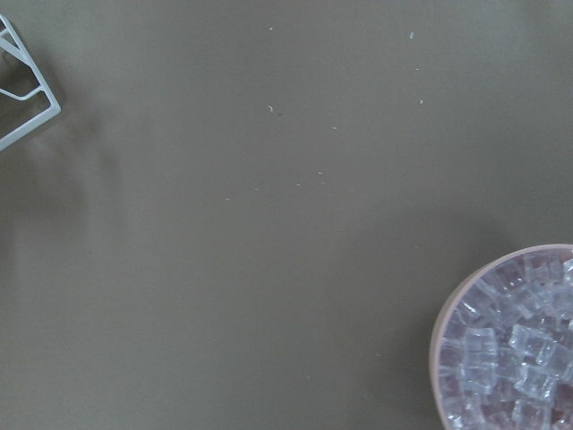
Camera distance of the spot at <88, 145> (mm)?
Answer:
438
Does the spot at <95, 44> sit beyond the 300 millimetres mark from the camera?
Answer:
yes
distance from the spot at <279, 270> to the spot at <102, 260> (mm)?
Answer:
182
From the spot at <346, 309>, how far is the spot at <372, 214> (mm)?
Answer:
98
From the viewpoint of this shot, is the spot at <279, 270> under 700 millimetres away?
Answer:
yes
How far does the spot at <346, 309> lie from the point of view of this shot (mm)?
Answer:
412
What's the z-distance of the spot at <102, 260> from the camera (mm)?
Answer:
427
